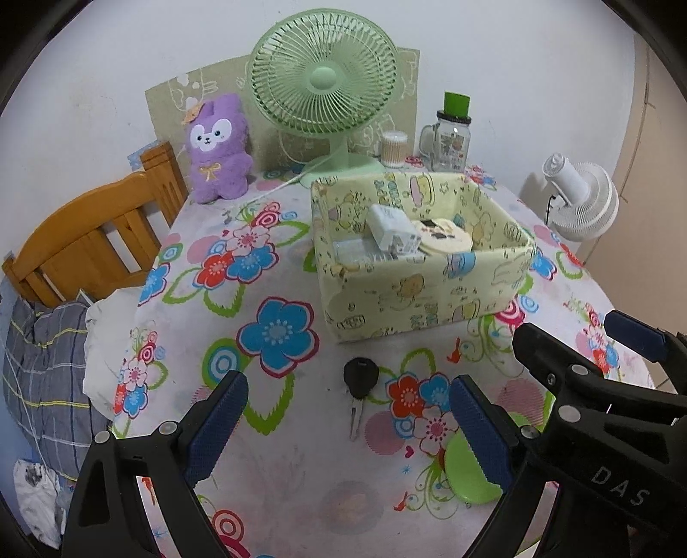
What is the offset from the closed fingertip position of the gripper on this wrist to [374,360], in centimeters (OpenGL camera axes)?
(2.6, -2.2, -10.9)

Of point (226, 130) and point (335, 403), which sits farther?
point (226, 130)

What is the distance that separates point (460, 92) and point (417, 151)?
20.4 cm

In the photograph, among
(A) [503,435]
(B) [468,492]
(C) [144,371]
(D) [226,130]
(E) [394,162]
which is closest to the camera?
(A) [503,435]

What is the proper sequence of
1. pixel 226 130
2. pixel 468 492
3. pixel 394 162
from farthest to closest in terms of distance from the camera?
pixel 394 162
pixel 226 130
pixel 468 492

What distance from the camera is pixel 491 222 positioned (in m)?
0.249

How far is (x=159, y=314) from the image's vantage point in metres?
0.281

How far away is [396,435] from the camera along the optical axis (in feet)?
0.640

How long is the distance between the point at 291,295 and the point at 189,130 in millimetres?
419

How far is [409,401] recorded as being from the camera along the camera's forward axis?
0.214 meters

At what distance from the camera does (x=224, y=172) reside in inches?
16.35

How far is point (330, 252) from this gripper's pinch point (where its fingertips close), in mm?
96

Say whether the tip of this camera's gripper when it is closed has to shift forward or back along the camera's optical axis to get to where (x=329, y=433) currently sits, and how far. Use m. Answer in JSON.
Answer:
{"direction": "forward", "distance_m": 0.068}

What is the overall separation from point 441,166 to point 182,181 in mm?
573

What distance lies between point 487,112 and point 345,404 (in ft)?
2.467

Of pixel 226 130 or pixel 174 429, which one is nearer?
pixel 174 429

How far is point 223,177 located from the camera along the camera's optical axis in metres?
0.420

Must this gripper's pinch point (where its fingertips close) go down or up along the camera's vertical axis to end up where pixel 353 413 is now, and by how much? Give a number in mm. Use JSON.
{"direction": "down", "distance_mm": 61}

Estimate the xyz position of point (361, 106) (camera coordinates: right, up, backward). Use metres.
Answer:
(0.020, 0.273, -0.299)

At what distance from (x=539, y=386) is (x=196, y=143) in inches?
25.37

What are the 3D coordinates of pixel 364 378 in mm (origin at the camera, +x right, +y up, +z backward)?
(16, -69, -225)

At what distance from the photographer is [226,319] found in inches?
10.80

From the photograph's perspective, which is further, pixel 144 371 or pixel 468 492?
pixel 144 371

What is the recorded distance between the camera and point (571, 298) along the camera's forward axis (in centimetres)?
27.5

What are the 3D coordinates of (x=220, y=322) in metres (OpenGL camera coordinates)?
(-0.142, -0.025, -0.273)

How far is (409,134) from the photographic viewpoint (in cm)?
53.4

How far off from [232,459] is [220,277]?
22.7cm
